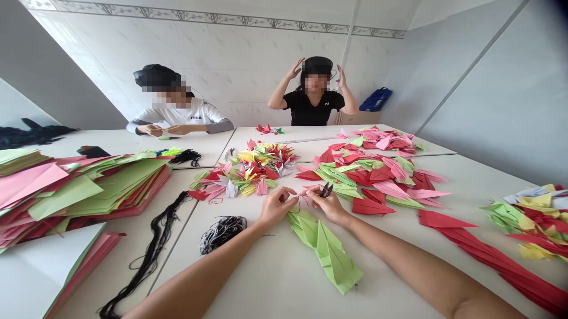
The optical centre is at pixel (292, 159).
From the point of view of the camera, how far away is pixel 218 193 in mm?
449

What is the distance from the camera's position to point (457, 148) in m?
1.290

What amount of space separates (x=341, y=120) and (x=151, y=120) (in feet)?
6.875

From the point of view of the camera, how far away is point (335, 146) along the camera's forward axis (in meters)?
0.768

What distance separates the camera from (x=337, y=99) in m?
1.118

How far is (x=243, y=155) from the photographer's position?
0.558 m

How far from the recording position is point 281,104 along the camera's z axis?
0.977m

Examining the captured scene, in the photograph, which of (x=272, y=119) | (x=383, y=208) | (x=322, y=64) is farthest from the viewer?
(x=272, y=119)

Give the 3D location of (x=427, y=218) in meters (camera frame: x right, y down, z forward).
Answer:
(0.370, 0.215, 0.385)

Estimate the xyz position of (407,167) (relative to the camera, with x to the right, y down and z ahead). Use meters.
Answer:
(0.473, 0.041, 0.579)

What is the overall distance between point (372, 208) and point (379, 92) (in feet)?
7.137

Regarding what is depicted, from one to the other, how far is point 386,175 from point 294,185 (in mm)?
342

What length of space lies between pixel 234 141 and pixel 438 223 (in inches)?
36.62

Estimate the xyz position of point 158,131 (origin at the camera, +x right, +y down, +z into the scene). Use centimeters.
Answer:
(-72.3, -20.0, 75.4)

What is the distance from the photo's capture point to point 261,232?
0.310m

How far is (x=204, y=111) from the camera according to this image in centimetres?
97.2

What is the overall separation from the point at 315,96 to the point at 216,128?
784mm

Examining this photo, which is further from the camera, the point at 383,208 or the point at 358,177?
the point at 358,177

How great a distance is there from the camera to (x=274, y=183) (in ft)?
1.635

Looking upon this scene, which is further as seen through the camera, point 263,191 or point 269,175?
point 269,175

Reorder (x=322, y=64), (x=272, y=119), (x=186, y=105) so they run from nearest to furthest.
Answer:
(x=322, y=64) → (x=186, y=105) → (x=272, y=119)

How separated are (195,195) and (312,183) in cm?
38.0

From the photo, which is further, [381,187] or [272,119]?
[272,119]
